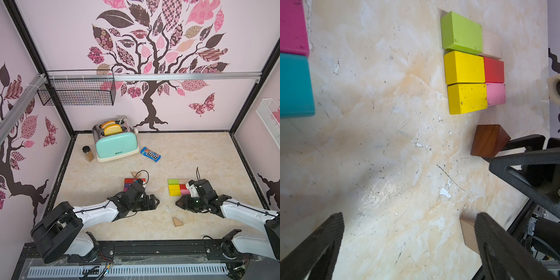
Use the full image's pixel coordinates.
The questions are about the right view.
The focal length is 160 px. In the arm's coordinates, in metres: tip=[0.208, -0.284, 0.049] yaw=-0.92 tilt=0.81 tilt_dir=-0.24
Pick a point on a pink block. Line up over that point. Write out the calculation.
Pink block: at (496, 95)
Going straight down, the gripper lands at: (377, 202)
Gap right in the picture ≈ 0.176 m
Gap up in the picture ≈ 0.102 m
Picture right, in the arm's axes = (cos(yaw), sin(yaw)) = (cos(-0.92), sin(-0.92)) = (0.606, -0.796)
Picture up, in the arm's axes = (-sin(yaw), cos(yaw)) = (0.796, 0.606)
Move = gap right * picture right + gap up * picture up = 0.176 * (0.606, -0.796) + 0.102 * (0.796, 0.606) = (0.188, -0.078) m
Goal = tip + move = (0.208, -0.284) + (0.188, -0.078) = (0.396, -0.362) m
Length of the move = sqrt(0.188^2 + (-0.078)^2) = 0.204 m
Already lined up (within 0.02 m)? 0.204 >= 0.02, so no
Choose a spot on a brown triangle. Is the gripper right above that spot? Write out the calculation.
Brown triangle: at (487, 140)
Going straight down, the gripper lands at: (377, 202)
Gap right in the picture ≈ 0.141 m
Gap up in the picture ≈ 0.043 m
Picture right, in the arm's axes = (cos(yaw), sin(yaw)) = (cos(-0.92), sin(-0.92)) = (0.606, -0.796)
Picture up, in the arm's axes = (-sin(yaw), cos(yaw)) = (0.796, 0.606)
Move = gap right * picture right + gap up * picture up = 0.141 * (0.606, -0.796) + 0.043 * (0.796, 0.606) = (0.120, -0.086) m
Goal = tip + move = (0.208, -0.284) + (0.120, -0.086) = (0.328, -0.370) m
Length of the move = sqrt(0.120^2 + (-0.086)^2) = 0.148 m
Lined up (within 0.02 m)? 0.148 >= 0.02, so no
